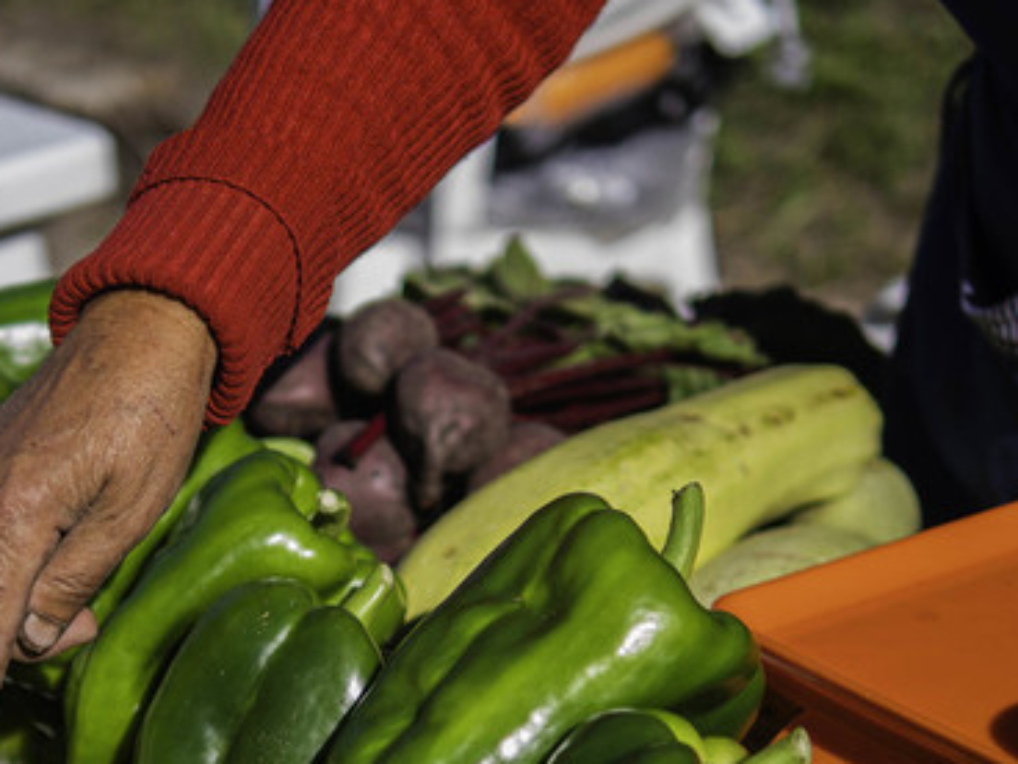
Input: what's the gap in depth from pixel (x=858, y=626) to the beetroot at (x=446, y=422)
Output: 0.7 ft
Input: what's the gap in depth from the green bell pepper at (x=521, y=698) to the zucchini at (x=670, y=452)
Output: 0.8 ft
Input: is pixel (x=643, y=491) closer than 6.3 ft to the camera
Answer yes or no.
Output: yes
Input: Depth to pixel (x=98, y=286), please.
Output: 3.6 ft
